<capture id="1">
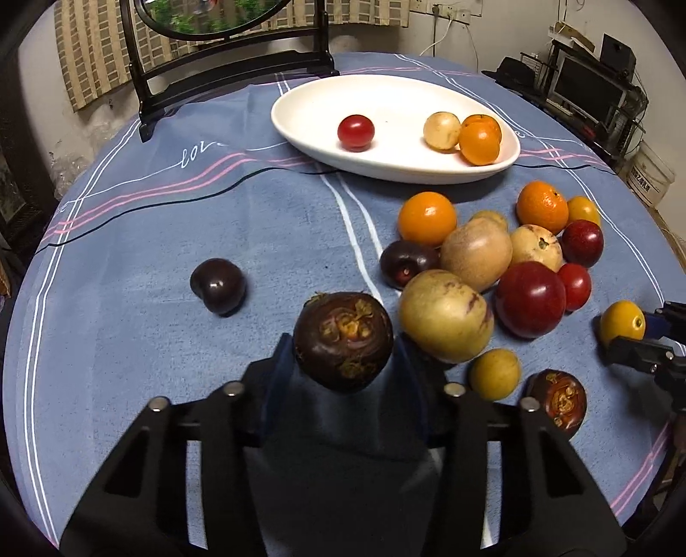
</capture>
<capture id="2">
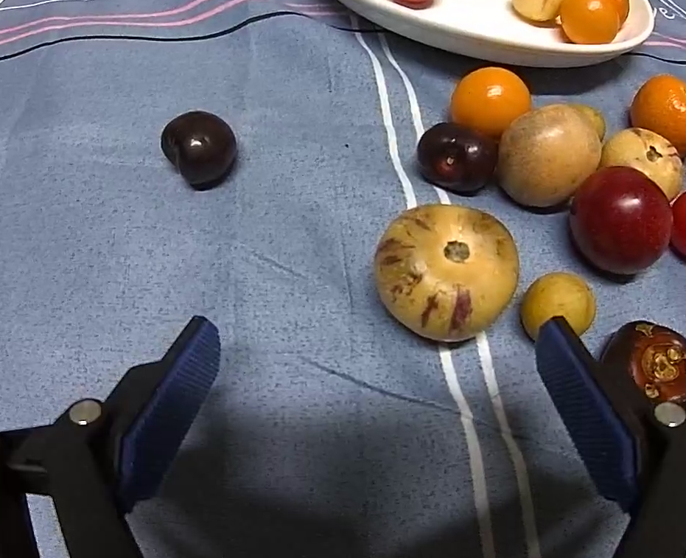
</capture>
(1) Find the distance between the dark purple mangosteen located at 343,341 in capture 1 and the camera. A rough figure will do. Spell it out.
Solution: ten centimetres
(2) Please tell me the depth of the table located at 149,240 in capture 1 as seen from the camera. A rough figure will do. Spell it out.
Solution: sixteen centimetres
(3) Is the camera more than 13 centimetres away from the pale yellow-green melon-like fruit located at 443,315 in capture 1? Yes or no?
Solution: no
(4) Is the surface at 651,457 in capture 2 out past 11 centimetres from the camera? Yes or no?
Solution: no
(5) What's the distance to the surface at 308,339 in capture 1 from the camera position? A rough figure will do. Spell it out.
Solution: ten centimetres
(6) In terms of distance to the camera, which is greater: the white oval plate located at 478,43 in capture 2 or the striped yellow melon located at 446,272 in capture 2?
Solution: the white oval plate
